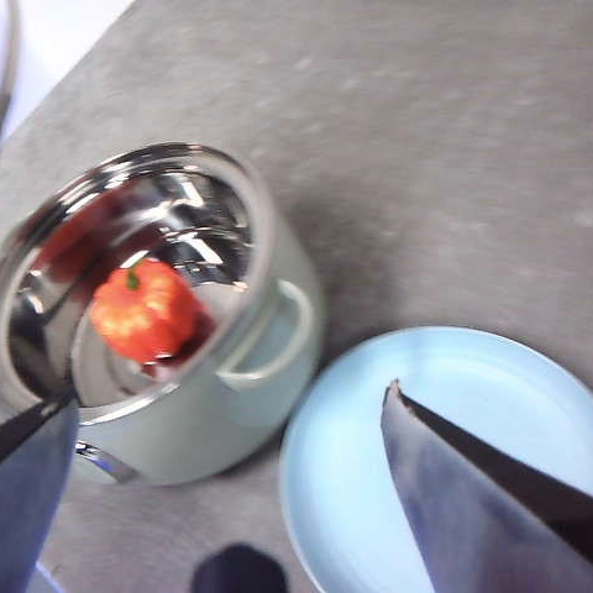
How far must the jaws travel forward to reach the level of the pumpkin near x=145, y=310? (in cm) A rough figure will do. About 25 cm, forward only.
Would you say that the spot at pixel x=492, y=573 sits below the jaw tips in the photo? Yes.
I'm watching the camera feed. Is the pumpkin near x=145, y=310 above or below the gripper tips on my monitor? The pumpkin near x=145, y=310 appears above the gripper tips in the 2D image.
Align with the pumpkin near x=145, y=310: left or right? Pretty sure it's left.
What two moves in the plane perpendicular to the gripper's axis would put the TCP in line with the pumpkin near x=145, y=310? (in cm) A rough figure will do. Shift 6 cm to the left and 8 cm down.
